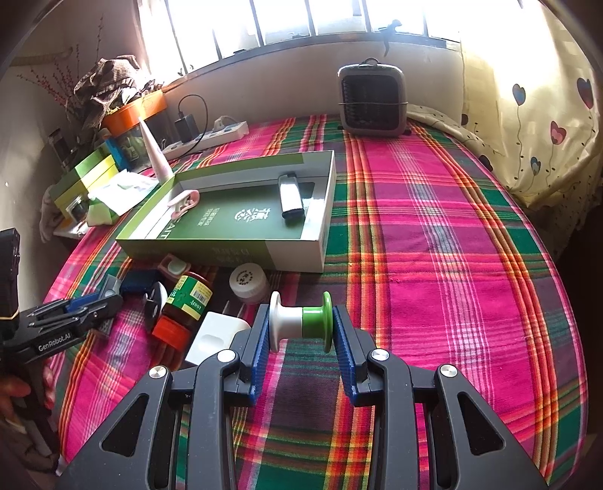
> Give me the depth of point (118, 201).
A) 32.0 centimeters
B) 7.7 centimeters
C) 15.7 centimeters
A)
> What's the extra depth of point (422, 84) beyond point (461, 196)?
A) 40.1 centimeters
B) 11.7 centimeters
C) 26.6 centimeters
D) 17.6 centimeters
D)
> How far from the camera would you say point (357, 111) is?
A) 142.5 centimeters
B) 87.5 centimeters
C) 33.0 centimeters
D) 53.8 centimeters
C)
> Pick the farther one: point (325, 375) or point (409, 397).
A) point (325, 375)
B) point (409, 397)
A)
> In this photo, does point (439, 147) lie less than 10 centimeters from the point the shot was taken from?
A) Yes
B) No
B)
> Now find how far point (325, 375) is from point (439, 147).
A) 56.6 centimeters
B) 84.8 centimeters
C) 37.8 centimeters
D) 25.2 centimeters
C)
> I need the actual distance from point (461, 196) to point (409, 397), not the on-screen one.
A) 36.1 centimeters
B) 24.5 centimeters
B)
